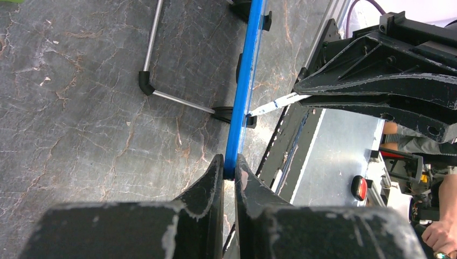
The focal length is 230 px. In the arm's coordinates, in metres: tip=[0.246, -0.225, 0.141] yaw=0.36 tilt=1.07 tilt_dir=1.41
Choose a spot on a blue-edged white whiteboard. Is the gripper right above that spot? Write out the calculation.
Blue-edged white whiteboard: at (245, 81)
Spot straight below the gripper: (145, 146)
Offset right in the image: about -0.014 m, after correcting for the viewing angle (in raw pixels, the point is right of the landing spot)
Offset up in the image: about 0.044 m
Image right, in the arm's axes = (cos(yaw), sin(yaw)) = (cos(0.36), sin(0.36)) = (0.936, 0.352)
Image up, in the arm's axes = (-sin(yaw), cos(yaw)) = (-0.352, 0.936)
Move = offset right * image right + offset up * image up = -0.014 * (0.936, 0.352) + 0.044 * (-0.352, 0.936) = (-0.029, 0.036) m
Target = tip + move = (0.246, -0.225) + (-0.029, 0.036) = (0.217, -0.189) m
Distance to move = sqrt((-0.029)^2 + 0.036^2) = 0.046 m
Lined up (within 0.02 m)? 0.046 >= 0.02, so no
